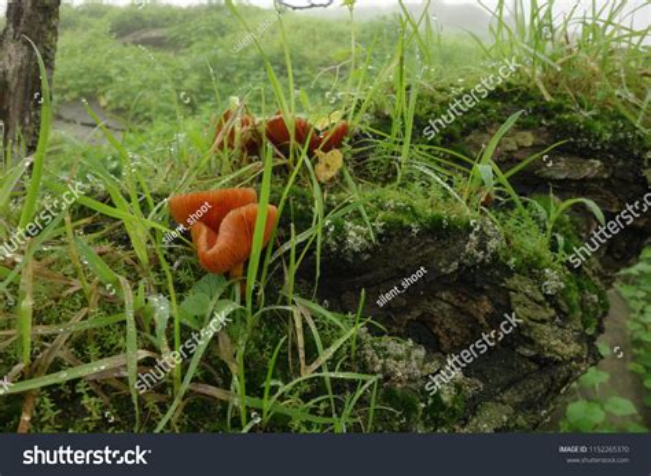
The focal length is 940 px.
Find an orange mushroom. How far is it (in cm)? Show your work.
Location: (223, 227)
Edges: (173, 196), (265, 244)
Size in the image = √((265 - 173)² + (244 - 196)²) = 104 px
True size ≈ 5.9 cm
Distance = focal length × true size / size in the image = 940 × 5.9 / 104 = 53.3 cm
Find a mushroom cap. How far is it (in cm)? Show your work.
Location: (213, 203)
Edges: (170, 211), (257, 196)
Size in the image = √((257 - 170)² + (211 - 196)²) = 88 px
True size ≈ 5.0 cm
Distance = focal length × true size / size in the image = 940 × 5.0 / 88 = 53.4 cm
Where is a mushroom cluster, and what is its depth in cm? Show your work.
Location: (275, 133)
Edges: (216, 131), (345, 136)
Size in the image = √((345 - 216)² + (136 - 131)²) = 129 px
True size ≈ 8.5 cm
Distance = focal length × true size / size in the image = 940 × 8.5 / 129 = 61.9 cm
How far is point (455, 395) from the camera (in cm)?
57.1
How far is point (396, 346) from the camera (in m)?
0.57
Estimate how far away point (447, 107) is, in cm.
73.6
